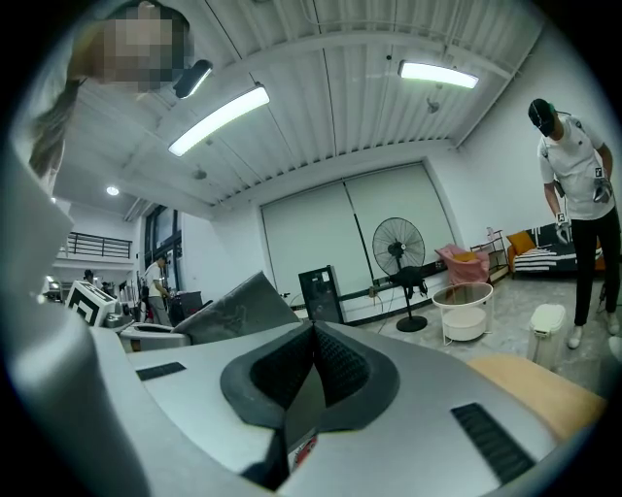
Checking: how far is the point @ (239, 305) from the spot at pixel (202, 300), in cm?

375 centimetres

How much depth separates the point @ (239, 305) from the spot at pixel (275, 199), in cm?

265 centimetres

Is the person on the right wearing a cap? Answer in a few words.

Yes, a dark cap

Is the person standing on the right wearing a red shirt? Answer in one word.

No

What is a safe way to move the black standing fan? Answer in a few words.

Switch it off, then hold its pole

